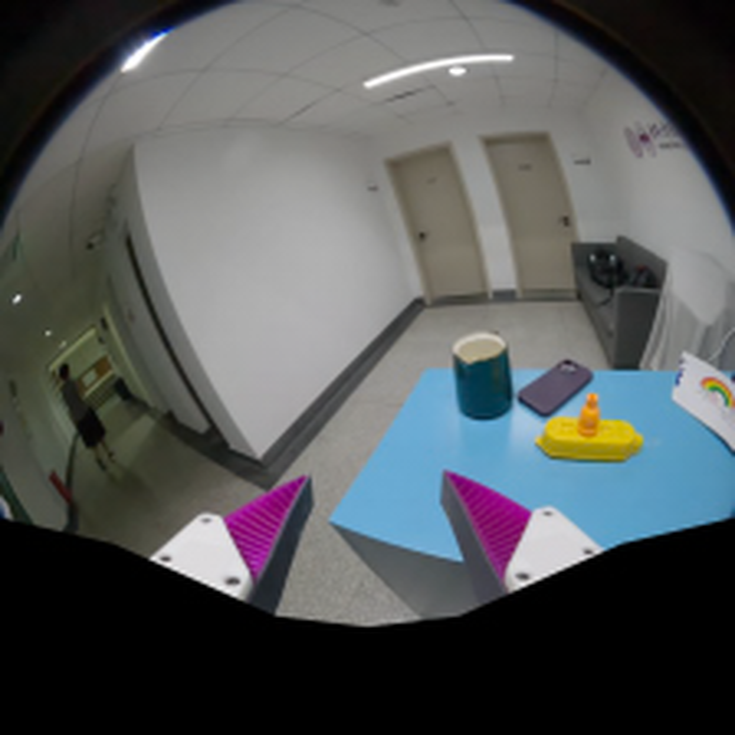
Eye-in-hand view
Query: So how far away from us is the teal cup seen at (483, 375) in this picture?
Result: 41cm
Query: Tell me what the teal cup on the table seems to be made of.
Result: It seems to be made of glazed ceramic.
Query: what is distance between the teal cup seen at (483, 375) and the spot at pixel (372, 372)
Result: 212cm
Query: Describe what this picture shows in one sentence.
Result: A gripper with two magenta-ridged fingers faces a blue table holding a teal cup, a purple phone, a yellow object with an orange top and a white card with a rainbow, in a white-walled hallway with two closed doors and a person off to the left.
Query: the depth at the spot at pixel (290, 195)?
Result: 196cm
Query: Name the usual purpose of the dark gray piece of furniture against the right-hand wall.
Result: Sitting on
